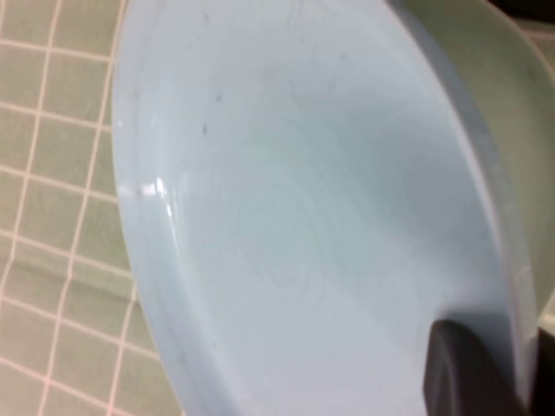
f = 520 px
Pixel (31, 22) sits 319 mm from the camera.
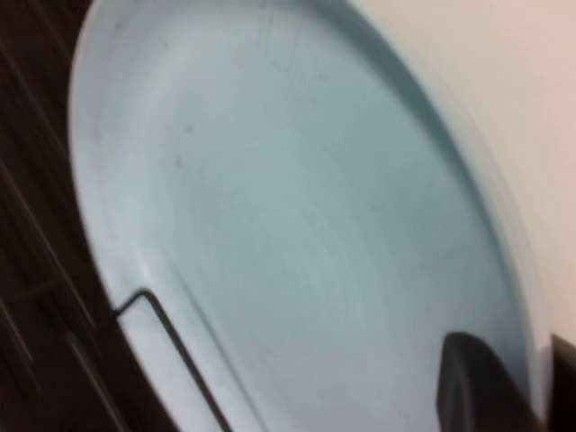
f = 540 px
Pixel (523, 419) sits 81 mm from the camera.
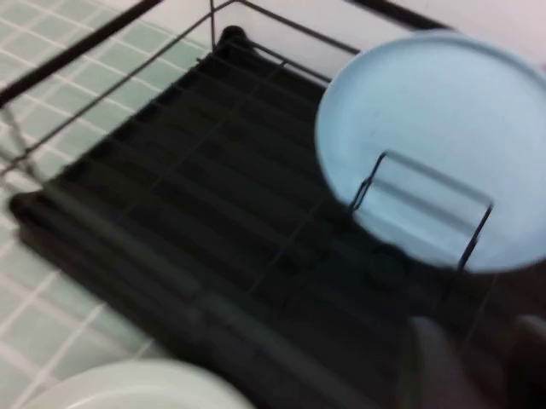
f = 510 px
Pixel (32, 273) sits 392 mm from the camera.
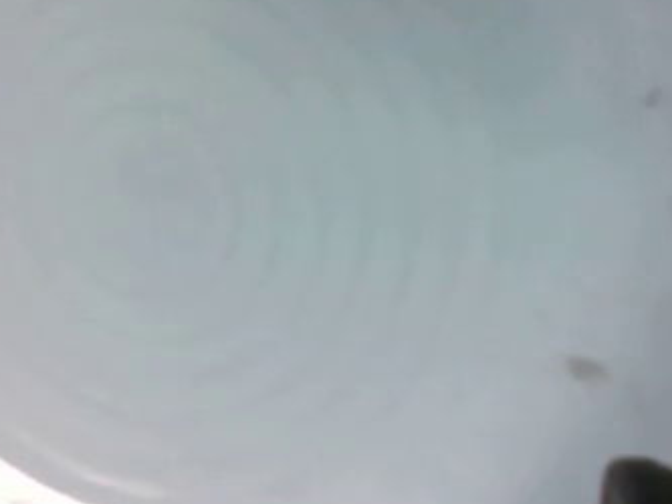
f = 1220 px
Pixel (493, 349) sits 201 mm from the camera.
